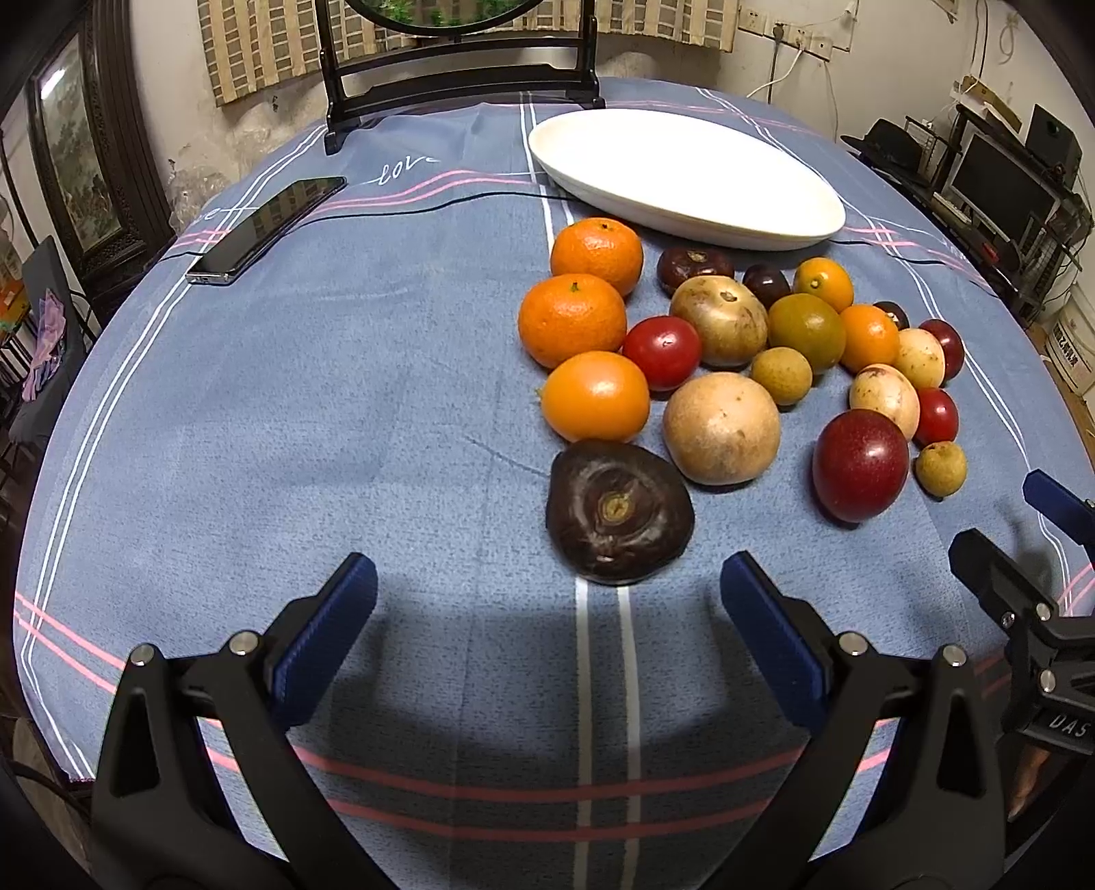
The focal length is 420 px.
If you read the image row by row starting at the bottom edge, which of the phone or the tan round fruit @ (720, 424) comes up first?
the tan round fruit
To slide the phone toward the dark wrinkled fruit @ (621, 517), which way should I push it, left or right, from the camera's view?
right
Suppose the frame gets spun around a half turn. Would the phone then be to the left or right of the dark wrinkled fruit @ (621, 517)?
right
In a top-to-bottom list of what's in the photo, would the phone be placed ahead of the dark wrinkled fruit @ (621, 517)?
yes
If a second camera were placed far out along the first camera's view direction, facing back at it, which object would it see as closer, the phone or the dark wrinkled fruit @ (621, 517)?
the phone
